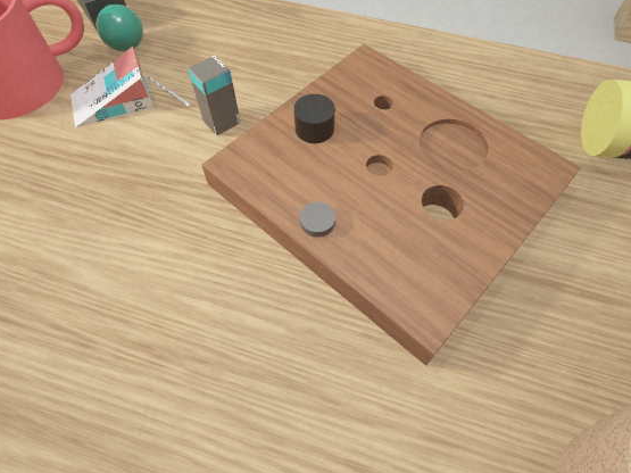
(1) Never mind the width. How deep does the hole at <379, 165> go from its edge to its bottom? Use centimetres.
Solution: 1
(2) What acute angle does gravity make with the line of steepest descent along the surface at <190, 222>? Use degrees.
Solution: 90
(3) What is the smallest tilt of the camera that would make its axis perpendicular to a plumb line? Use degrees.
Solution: 60
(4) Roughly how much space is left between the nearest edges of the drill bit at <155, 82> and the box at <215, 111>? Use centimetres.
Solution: 2
